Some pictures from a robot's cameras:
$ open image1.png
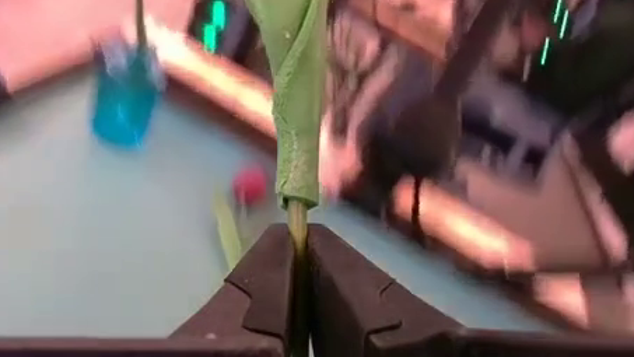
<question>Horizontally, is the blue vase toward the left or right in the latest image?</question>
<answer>Left</answer>
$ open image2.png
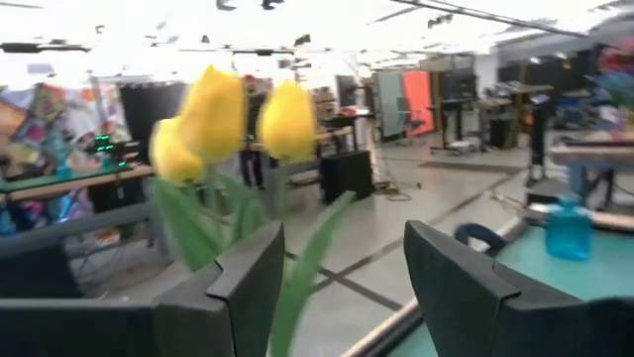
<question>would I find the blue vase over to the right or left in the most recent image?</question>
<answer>Right</answer>
